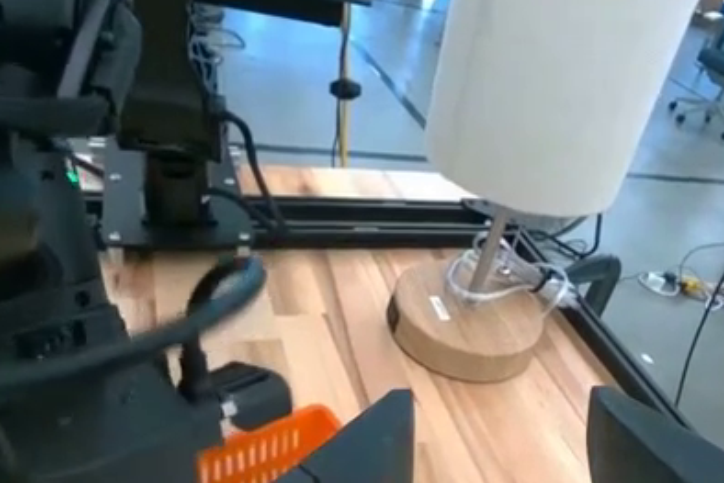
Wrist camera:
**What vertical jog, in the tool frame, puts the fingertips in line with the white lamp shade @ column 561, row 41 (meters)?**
0.08 up

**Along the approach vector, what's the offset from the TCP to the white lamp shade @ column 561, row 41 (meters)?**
0.29

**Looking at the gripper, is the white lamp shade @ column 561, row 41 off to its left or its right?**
right

